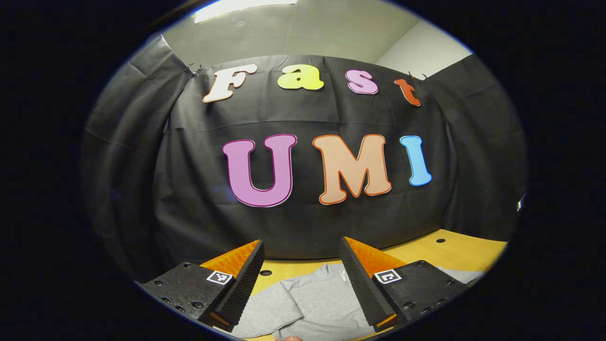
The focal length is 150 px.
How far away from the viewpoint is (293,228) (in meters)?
0.57

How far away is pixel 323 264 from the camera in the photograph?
48.5 centimetres

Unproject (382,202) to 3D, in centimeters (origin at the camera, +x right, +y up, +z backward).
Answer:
(34.4, -14.6, -57.5)

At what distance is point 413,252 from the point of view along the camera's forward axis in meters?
0.44

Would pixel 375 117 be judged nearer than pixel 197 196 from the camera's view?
No

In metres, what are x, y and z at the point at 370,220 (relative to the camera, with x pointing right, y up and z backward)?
(0.294, -0.237, -0.576)

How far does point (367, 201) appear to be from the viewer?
58.4 cm

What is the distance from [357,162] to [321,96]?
0.39 m

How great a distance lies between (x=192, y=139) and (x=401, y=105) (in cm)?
110.9

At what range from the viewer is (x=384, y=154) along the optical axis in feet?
1.98

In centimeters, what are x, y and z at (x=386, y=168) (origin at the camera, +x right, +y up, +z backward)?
(36.4, 1.8, -59.0)

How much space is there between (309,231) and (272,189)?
0.809ft

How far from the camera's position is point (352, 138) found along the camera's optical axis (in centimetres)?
61.7

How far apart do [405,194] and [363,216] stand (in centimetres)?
23.0

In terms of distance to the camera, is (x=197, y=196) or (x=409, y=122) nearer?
(x=197, y=196)

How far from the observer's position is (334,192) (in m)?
0.58

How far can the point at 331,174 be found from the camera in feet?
1.91

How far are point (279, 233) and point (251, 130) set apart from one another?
1.625 feet

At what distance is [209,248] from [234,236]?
0.506 feet

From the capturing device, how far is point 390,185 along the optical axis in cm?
57.8

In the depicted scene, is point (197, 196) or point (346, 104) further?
point (346, 104)
